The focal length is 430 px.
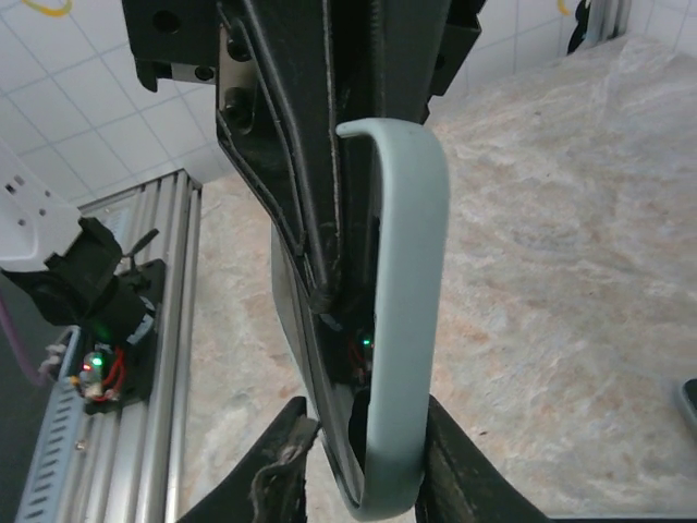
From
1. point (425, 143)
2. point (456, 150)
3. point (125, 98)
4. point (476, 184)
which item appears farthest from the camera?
point (125, 98)

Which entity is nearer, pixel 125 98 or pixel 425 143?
pixel 425 143

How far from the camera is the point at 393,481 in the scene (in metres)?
0.077

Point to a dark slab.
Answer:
(310,372)

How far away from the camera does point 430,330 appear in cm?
6.9

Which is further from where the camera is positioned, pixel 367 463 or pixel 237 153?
pixel 237 153

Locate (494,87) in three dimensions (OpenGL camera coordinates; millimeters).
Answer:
(212, 260, -633)

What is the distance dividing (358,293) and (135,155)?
0.708 meters

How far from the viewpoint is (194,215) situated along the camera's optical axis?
62.8cm

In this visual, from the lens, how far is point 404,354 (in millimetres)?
70

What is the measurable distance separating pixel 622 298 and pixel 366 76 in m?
0.365

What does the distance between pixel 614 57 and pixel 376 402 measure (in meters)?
0.724

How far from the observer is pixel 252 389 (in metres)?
0.400

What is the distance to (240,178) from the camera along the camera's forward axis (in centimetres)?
64.6

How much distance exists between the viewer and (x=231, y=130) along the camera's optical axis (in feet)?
0.403

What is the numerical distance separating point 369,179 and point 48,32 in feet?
2.176

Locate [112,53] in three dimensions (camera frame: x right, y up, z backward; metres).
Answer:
(-0.324, 0.281, -0.569)

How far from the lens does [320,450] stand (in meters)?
0.344
